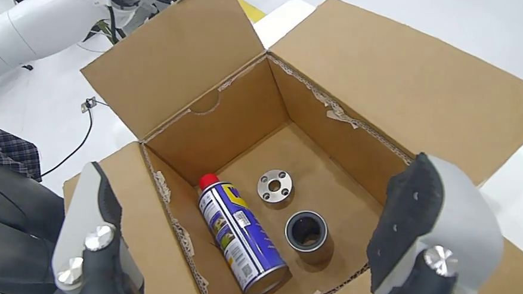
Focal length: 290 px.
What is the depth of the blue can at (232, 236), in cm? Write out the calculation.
Physical span ~ 6.1 cm
Opposite edges: (218, 245), (258, 220)
Apparent span = sqrt((258 - 218)**2 + (245 - 220)**2) = 47 px
Depth = focal length * physical span / apparent span = 290 * 6.1 / 47 = 37.6 cm
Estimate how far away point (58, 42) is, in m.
0.450
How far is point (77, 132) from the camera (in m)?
1.818
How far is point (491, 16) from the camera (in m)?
1.292
